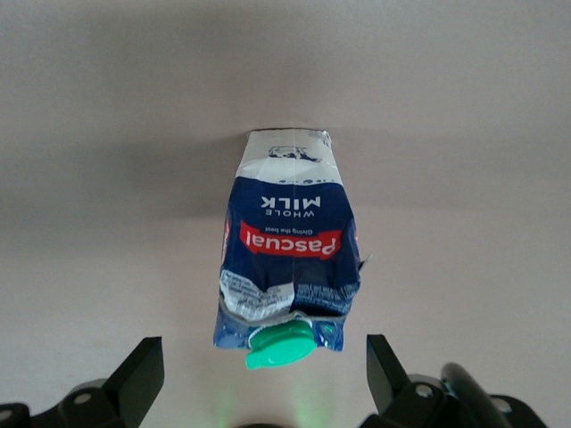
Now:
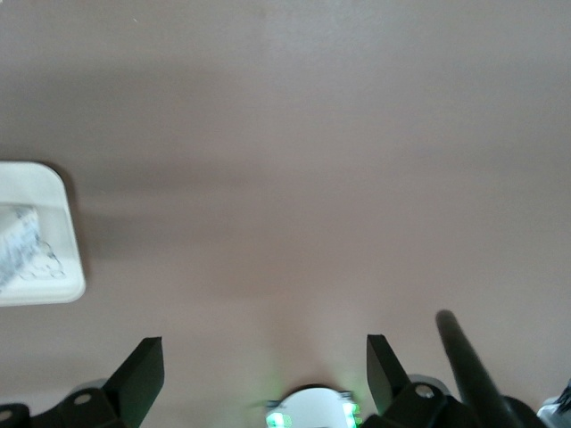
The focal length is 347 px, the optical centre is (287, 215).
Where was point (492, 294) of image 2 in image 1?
[503, 344]
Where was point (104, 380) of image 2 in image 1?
on the gripper
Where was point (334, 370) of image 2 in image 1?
[285, 412]
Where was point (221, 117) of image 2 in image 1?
[42, 107]
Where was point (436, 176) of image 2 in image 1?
[405, 189]
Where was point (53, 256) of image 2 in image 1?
out of view
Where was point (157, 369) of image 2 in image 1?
on the gripper
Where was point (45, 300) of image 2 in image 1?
out of view
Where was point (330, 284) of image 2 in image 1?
hidden
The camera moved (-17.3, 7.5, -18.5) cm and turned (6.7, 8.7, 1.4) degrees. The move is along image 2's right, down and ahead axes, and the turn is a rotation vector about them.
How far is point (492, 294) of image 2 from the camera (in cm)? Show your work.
Match in image 1: (503, 344)
Lens distortion: small
Corrected for the turn = (503, 344) rotated by (-6.7, -8.7, -1.4) degrees = (447, 375)
Disparity in y = 375 - 294 = 81 px
Pixels from centre = 375 - 215 = 160 px
Depth = (focal length * move down - pixels from centre * move ahead) / disparity = (347 * 7.5 - 160 * (-18.5)) / 81 = (2602.5 - (-2960)) / 81 = 5562.5 / 81 = 68.7 cm
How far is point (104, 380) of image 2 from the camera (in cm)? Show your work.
Match in image 1: it moves with the camera, so can't triangulate
Estimated depth ~ 61.3 cm
